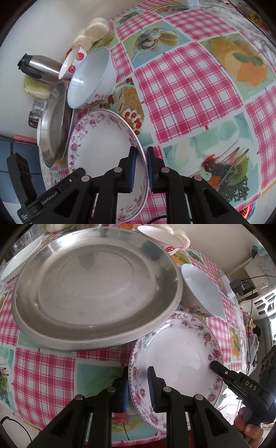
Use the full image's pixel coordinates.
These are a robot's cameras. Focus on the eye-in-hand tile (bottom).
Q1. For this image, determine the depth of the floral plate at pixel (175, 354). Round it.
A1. I'd estimate 6 inches.

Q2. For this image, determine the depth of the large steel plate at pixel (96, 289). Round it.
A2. I'd estimate 4 inches.

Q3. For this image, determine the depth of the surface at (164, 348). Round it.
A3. I'd estimate 6 inches.

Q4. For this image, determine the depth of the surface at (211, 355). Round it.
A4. I'd estimate 6 inches.

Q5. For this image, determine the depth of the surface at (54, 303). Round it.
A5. I'd estimate 4 inches.

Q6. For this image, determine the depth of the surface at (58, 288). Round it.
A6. I'd estimate 4 inches.

